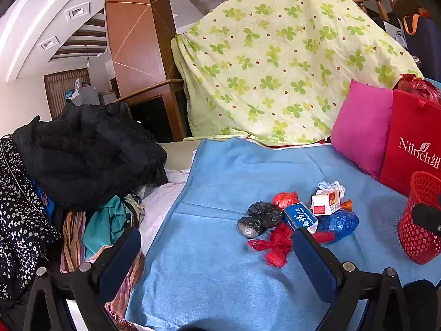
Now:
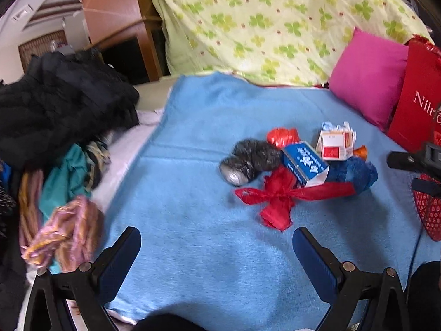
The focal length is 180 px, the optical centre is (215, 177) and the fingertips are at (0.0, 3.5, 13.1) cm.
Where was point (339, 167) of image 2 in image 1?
[325, 220]
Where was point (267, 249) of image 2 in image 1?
[270, 280]
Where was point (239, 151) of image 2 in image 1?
[252, 212]
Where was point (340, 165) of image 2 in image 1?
[327, 219]
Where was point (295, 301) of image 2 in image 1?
[289, 315]
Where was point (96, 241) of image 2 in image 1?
[138, 274]
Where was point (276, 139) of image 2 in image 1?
[279, 202]
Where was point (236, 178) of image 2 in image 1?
[249, 232]
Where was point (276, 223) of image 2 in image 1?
[276, 262]
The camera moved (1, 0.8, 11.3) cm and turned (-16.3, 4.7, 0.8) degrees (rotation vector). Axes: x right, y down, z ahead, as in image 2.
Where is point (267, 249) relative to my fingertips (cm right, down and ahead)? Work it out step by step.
In image 1: (270, 280)
Lens distortion: too large to triangulate
Depth ≈ 21.8 cm
Right of the camera ≈ 6.8 cm
Down from the camera ≈ 9.6 cm
Offset = (right, down, depth) - fingertips = (6.8, 9.6, 21.8) - (0.0, 3.5, 13.1) = (6.8, 6.1, 8.7) cm
Between the fingers? no
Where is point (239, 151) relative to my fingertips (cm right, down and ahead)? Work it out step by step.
In image 1: (252, 212)
Lens distortion: small
Without the rotation = (252, 212) rotated by (16.3, -4.7, -0.8) degrees = (236, 160)
Disparity in y = 160 - 151 = 9 px, too small to triangulate
Depth ≈ 31.2 cm
Right of the camera = (x - centre x) * depth / focal length = (239 - 215) * 31.2 / 180 = 4.2 cm
Down from the camera = (y - centre y) * depth / focal length = (151 - 177) * 31.2 / 180 = -4.5 cm
Offset = (right, down, depth) - fingertips = (4.2, -4.5, 31.2) - (0.0, 3.5, 13.1) = (4.2, -8.0, 18.1) cm
Between the fingers? no
